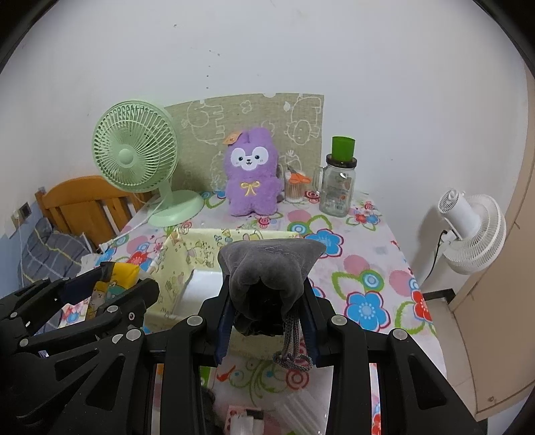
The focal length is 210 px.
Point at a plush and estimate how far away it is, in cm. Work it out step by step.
Location: (251, 159)
Opposite edges: (226, 173), (276, 170)
Apparent span = sqrt((276 - 226)^2 + (173 - 170)^2) = 50 px
Actual span ≈ 12.0 cm
Depth = focal length * actual span / apparent span = 210 * 12.0 / 50 = 50.4 cm
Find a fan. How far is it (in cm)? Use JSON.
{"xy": [134, 138], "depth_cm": 31.0}
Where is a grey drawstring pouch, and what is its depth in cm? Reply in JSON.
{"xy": [266, 272], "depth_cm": 9.0}
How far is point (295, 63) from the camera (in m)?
0.38
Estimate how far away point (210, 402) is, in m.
0.17
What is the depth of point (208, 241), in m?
0.31
